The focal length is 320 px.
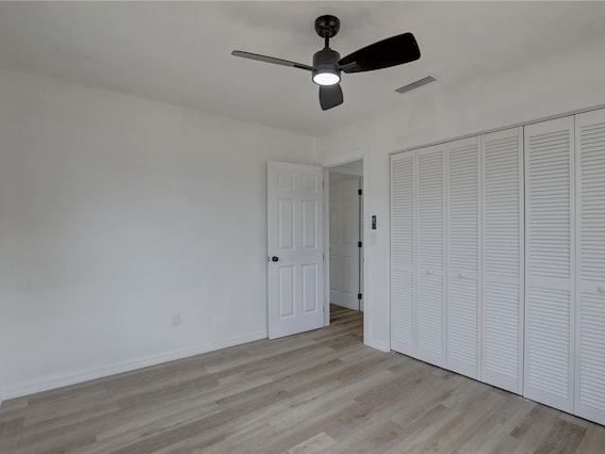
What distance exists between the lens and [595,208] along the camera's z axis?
6.85ft

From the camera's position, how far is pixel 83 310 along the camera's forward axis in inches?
113

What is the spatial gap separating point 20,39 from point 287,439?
3.10 metres

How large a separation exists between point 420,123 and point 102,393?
3.65 metres

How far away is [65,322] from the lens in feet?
9.15

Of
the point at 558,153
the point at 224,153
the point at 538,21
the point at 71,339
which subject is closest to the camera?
the point at 538,21

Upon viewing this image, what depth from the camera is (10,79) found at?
2617 millimetres

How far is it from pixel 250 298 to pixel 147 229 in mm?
1373

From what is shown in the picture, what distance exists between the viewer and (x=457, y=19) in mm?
1900

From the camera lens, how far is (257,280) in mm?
3865

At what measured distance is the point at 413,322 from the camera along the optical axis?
322 centimetres

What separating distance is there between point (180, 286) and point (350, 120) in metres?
2.59

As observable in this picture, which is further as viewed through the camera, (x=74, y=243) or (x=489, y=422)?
(x=74, y=243)

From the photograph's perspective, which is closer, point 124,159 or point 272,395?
point 272,395

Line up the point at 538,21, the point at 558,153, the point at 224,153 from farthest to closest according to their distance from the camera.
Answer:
the point at 224,153 → the point at 558,153 → the point at 538,21

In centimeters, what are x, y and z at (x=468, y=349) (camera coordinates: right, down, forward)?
(147, 108, 280)

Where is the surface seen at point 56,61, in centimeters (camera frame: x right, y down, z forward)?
(-182, -123, 246)

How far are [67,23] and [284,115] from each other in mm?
1962

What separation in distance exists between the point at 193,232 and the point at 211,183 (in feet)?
1.86

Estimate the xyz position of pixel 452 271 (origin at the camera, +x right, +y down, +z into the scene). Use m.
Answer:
(1.37, 0.40, 2.90)

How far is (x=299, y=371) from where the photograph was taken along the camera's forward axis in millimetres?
2982

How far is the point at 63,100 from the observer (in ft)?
9.22

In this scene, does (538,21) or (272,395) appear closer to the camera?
(538,21)
